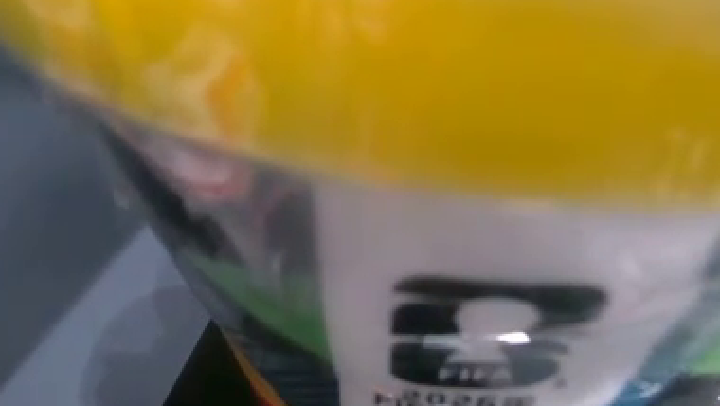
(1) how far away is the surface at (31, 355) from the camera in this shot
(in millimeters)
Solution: 257 mm
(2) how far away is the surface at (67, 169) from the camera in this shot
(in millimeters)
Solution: 312 mm
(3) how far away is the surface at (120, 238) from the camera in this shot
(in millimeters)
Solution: 292 mm
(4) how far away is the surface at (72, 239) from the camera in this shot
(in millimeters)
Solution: 290 mm
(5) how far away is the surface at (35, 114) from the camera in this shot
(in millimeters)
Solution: 332 mm
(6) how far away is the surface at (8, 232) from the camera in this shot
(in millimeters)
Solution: 290 mm
